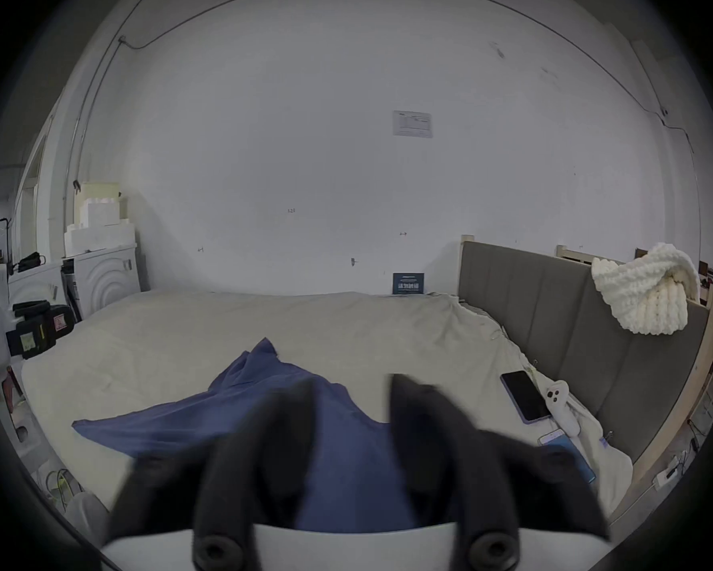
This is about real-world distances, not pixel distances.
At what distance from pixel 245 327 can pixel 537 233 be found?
67.40 inches

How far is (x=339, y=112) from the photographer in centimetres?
102.4

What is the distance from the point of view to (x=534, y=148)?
1010 mm

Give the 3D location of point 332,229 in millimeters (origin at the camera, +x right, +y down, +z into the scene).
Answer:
(-127, -301, 1195)

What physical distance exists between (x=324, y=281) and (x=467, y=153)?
111.4 centimetres

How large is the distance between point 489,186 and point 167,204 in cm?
208.7

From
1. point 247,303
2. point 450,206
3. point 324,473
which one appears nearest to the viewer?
point 324,473

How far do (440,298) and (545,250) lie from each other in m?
0.905

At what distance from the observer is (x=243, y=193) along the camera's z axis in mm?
1149

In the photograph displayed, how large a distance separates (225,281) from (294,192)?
0.701 m

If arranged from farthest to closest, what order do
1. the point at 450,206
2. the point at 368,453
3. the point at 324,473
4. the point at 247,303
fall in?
the point at 450,206 → the point at 247,303 → the point at 368,453 → the point at 324,473

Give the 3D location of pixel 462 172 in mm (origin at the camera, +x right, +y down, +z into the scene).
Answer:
(597, -630, 1093)

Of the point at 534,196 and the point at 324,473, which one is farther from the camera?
the point at 534,196

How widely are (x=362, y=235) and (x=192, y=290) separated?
119.6 cm

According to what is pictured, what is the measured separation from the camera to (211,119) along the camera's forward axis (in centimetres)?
101.2

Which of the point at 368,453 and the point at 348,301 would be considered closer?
the point at 368,453

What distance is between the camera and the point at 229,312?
36.03 inches

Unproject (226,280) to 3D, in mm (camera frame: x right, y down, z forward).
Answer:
(-814, -29, 1277)

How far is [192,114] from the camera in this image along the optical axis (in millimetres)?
989

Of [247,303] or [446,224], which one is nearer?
[247,303]

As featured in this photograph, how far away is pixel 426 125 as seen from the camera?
1.030 m

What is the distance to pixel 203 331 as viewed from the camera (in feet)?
2.345

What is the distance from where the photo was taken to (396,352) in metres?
0.638
